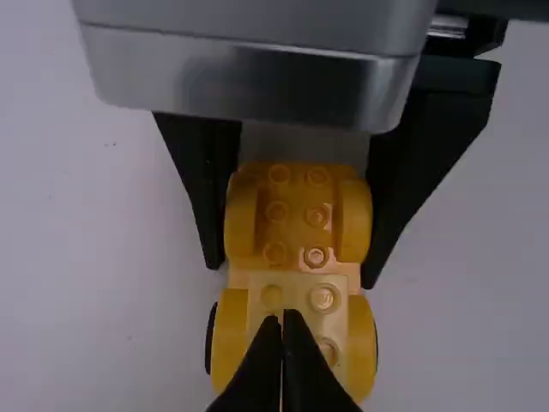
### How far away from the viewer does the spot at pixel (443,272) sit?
Approximately 15.2 centimetres.

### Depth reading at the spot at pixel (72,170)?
Approximately 15.9 centimetres.

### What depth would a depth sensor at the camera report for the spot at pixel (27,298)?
Approximately 14.1 centimetres.

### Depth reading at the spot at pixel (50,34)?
Approximately 18.1 centimetres.

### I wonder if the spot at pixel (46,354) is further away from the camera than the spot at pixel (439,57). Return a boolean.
True

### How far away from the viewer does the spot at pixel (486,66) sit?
Approximately 8.5 centimetres.

